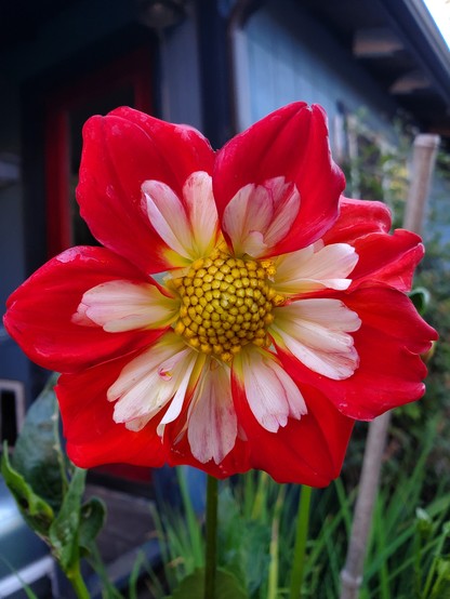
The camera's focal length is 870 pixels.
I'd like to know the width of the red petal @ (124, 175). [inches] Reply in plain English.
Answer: The width of the red petal @ (124, 175) is 1.2 in.
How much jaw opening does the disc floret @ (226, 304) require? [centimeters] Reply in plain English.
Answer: A grasp on the disc floret @ (226, 304) requires a jaw opening of about 2.6 cm.
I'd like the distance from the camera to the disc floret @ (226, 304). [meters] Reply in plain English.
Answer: The distance between the lens and the disc floret @ (226, 304) is 0.206 m.
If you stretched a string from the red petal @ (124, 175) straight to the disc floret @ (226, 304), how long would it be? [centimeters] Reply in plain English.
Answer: The disc floret @ (226, 304) lies at a distance from the red petal @ (124, 175) of about 3.8 cm.
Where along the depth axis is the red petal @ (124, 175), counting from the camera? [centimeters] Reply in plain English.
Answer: From the lens, the red petal @ (124, 175) is about 20.0 cm away.
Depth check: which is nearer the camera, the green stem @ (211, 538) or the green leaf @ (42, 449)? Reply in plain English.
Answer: Checking the green stem @ (211, 538) against the green leaf @ (42, 449), the one with less depth is the green stem.
